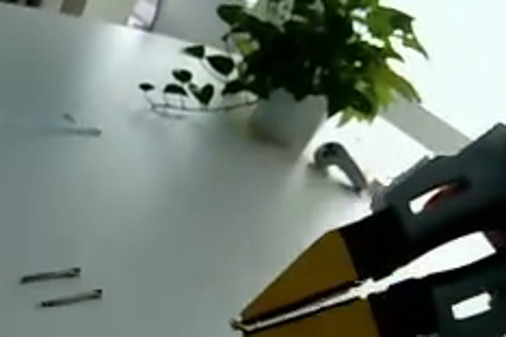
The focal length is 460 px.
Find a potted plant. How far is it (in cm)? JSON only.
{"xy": [310, 55], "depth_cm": 79.3}
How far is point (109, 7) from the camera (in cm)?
299.9
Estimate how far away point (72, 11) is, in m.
3.01
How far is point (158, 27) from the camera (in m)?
1.60
